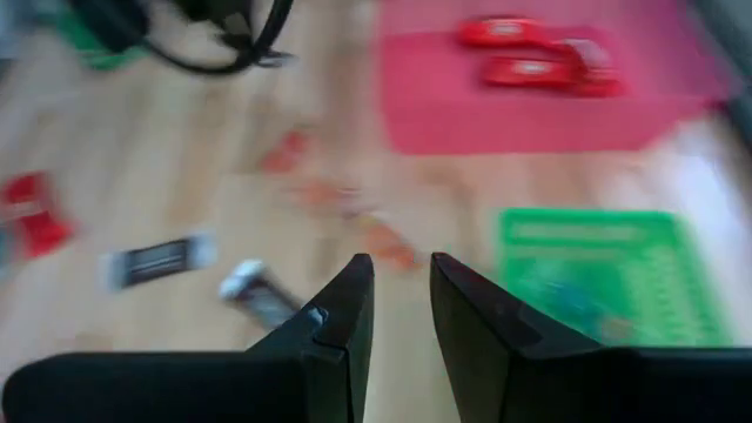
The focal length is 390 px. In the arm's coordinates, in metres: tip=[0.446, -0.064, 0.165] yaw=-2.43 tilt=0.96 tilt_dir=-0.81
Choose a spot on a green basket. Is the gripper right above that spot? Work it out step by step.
Green basket: pixel (602, 268)
Spot straight below the gripper: (408, 382)
Gap right in the image ≈ 0.139 m
Gap up in the image ≈ 0.072 m
Image right, in the arm's axes = (cos(yaw), sin(yaw)) = (cos(-2.43), sin(-2.43)) = (-0.757, -0.653)
Image up, in the arm's axes = (-sin(yaw), cos(yaw)) = (0.653, -0.757)
Move = gap right * image right + gap up * image up = 0.139 * (-0.757, -0.653) + 0.072 * (0.653, -0.757) = (-0.058, -0.145) m
Target = tip + move = (0.446, -0.064) + (-0.058, -0.145) = (0.388, -0.209) m
Length of the move = sqrt((-0.058)^2 + (-0.145)^2) = 0.156 m
Lined up (within 0.02 m)? 0.156 >= 0.02, so no
